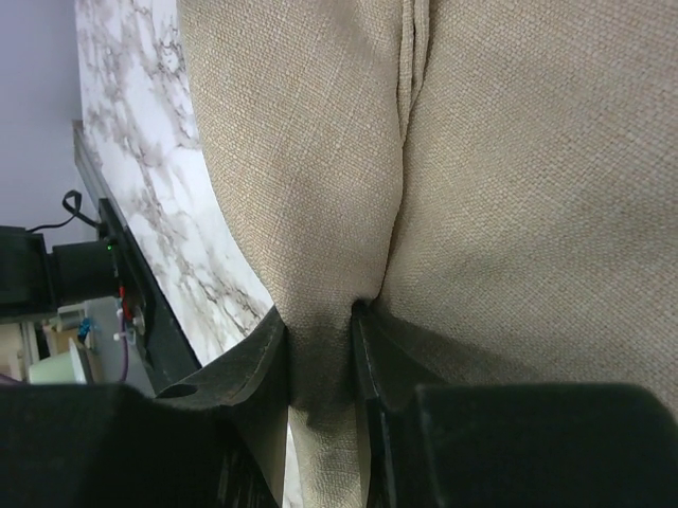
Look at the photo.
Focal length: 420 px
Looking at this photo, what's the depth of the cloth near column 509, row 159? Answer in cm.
About 9.8 centimeters

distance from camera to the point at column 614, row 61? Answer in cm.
About 8.0 centimeters

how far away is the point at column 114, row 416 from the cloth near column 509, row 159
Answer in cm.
About 9.3 centimeters

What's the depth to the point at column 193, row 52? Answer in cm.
About 11.6 centimeters

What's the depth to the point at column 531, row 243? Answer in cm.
About 9.7 centimeters

